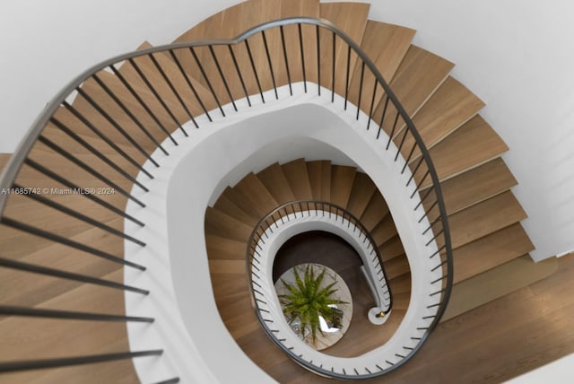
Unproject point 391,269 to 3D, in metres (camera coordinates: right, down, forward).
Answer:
(1.92, 1.43, 6.63)

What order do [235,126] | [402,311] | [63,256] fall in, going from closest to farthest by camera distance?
[63,256], [235,126], [402,311]

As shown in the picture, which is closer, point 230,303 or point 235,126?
point 235,126

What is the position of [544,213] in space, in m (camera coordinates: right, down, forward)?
(3.12, 0.26, 4.37)

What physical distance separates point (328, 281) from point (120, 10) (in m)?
6.24

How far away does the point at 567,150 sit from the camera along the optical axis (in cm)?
385

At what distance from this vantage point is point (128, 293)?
2.58m

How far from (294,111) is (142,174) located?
1.85m

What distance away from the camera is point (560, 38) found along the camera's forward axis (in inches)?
132

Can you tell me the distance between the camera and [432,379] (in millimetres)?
4391

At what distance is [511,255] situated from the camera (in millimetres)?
4465

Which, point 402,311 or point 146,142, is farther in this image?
point 402,311

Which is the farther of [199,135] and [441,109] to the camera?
[441,109]

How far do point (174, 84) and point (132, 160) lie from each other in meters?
1.54

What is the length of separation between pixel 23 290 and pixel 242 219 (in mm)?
3776

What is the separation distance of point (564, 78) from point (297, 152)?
394 centimetres

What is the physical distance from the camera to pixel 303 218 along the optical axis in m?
7.21

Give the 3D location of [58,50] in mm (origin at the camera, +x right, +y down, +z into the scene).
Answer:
(-2736, -1693, 4320)

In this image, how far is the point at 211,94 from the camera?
13.4 feet

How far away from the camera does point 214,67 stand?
14.4 feet

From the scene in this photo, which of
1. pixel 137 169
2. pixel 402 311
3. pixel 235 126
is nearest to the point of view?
pixel 137 169

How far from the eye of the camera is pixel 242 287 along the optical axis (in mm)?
5410

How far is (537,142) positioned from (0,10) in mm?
6034
